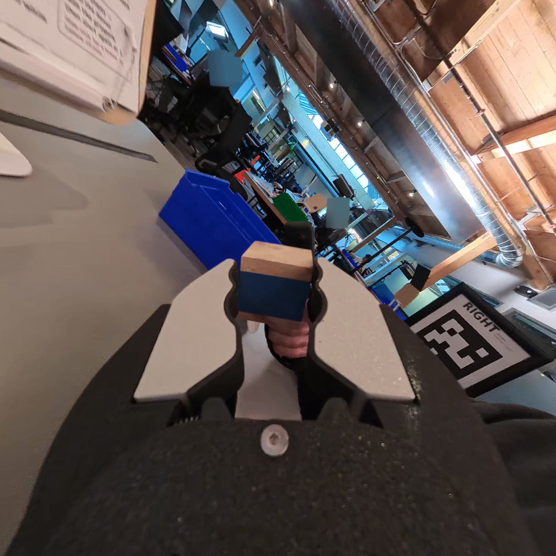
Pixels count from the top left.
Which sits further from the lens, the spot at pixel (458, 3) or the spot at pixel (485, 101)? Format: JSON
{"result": "spot at pixel (485, 101)"}
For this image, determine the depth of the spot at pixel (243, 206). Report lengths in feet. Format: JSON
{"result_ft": 2.0}
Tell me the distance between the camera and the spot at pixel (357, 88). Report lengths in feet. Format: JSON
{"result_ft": 11.7}
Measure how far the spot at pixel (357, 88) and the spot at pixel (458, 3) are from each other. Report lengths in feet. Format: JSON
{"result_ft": 4.2}
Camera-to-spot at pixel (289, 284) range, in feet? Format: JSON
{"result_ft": 0.4}
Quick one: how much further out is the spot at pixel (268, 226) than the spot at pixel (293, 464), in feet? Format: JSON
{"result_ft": 6.3}
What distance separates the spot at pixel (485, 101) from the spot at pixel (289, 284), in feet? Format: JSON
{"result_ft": 14.8}
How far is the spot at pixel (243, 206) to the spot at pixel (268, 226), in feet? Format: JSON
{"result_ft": 4.5}
